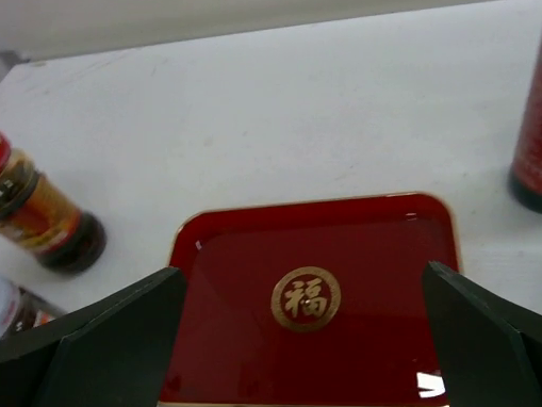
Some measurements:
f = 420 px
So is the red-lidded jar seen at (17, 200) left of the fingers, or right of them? Easy: left.
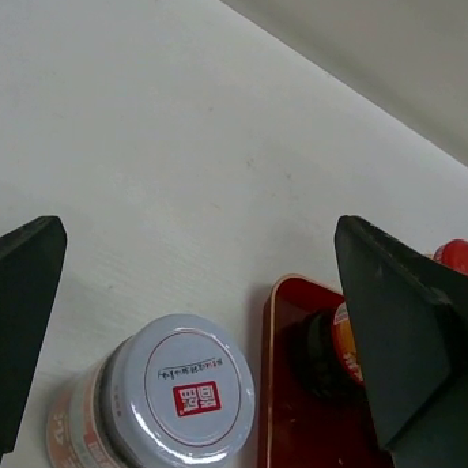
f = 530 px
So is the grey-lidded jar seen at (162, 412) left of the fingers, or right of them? Easy: left.
